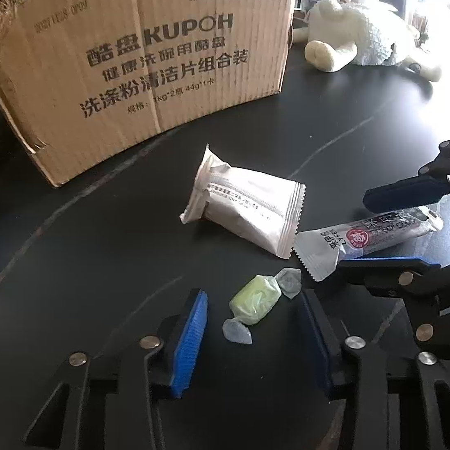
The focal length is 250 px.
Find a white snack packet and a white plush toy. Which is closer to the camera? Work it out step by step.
White snack packet: at (260, 206), depth ≈ 14.4 cm
White plush toy: at (356, 33), depth ≈ 25.2 cm
Compare the depths: 14.4 < 25.2
Closer to the camera: white snack packet
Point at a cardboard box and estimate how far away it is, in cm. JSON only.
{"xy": [132, 47], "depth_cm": 11.6}
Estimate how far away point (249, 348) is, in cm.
12.3
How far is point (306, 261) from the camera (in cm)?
14.3
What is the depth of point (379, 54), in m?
0.282
